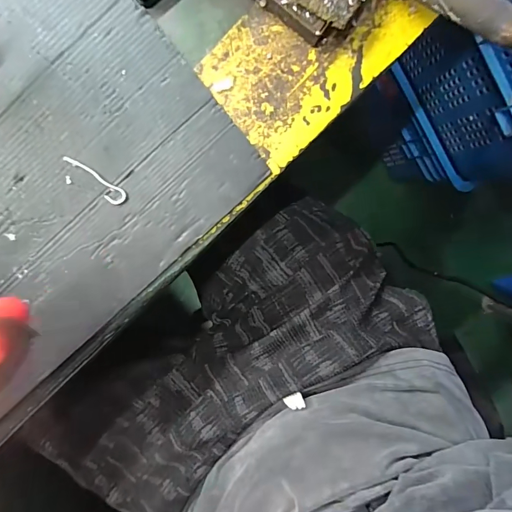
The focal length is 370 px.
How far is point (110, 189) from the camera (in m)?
0.251
